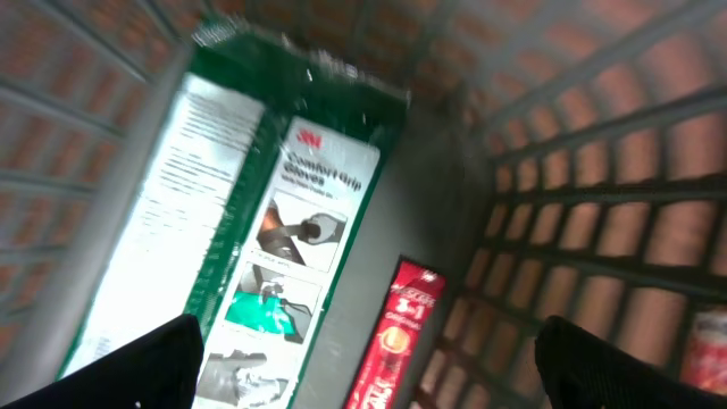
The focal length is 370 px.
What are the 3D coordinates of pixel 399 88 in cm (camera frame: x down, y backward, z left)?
(-8.0, -25.3, -2.3)

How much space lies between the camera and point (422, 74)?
0.229m

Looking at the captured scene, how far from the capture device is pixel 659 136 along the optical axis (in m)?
0.156

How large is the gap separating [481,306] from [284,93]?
0.183 metres

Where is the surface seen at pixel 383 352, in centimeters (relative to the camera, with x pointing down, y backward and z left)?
(10.0, -25.0, -1.2)

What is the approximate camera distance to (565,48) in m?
0.164

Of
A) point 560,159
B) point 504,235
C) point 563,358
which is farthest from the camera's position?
point 504,235

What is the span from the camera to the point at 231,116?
0.233 m

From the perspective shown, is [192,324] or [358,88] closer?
[192,324]

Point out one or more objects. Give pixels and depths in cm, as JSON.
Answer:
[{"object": "red packet", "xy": [391, 335], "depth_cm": 25.1}, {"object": "green-and-white glove package", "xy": [273, 216], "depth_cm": 23.5}]

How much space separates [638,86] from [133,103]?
0.869ft

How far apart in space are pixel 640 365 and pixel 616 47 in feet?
0.448

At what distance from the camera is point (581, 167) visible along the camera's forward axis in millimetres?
194

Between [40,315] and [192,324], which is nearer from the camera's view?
[192,324]

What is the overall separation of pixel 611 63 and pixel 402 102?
12.9 centimetres

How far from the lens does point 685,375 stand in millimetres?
121

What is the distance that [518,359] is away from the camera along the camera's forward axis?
0.184 meters

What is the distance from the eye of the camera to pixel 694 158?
0.145 m
